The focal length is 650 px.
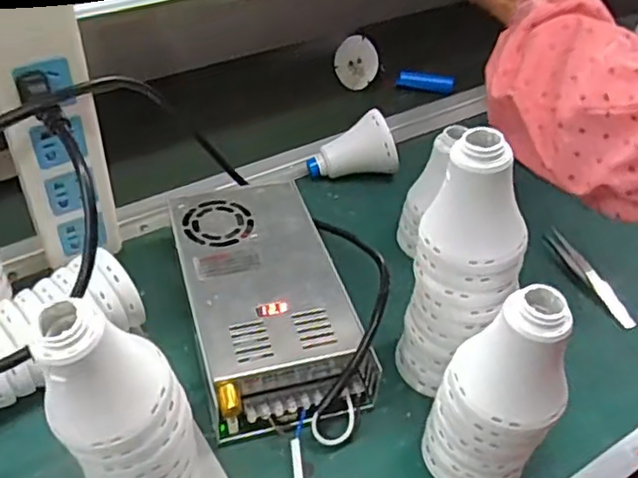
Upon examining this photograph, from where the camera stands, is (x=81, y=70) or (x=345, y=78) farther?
(x=345, y=78)

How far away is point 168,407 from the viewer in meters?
0.34

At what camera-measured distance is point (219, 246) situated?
20.03 inches

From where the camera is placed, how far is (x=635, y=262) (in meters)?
0.59

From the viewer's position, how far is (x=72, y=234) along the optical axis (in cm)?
48.0

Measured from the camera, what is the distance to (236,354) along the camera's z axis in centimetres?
43.7

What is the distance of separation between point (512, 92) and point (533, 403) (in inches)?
11.43

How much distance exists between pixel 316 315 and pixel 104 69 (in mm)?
435

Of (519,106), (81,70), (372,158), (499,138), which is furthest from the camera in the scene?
(372,158)

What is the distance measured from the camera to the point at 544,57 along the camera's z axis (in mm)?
536

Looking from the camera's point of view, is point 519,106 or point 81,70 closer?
point 81,70

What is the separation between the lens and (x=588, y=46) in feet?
1.66

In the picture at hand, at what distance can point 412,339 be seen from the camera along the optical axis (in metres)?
0.47

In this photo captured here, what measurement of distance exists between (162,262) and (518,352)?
308 millimetres

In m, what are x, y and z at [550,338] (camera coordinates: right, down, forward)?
(0.118, 0.051, 0.335)

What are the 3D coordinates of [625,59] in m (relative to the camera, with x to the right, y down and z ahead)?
(0.212, -0.124, 0.454)

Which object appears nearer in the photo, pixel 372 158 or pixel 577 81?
pixel 577 81

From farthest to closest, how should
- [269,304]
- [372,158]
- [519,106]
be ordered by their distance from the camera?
[372,158] > [519,106] > [269,304]

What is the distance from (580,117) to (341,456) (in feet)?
0.97

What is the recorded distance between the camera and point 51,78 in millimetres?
399

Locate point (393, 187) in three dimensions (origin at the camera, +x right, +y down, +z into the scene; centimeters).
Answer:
(7.4, -5.2, 64.9)

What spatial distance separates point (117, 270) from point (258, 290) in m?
0.10

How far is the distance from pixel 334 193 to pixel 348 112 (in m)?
0.17
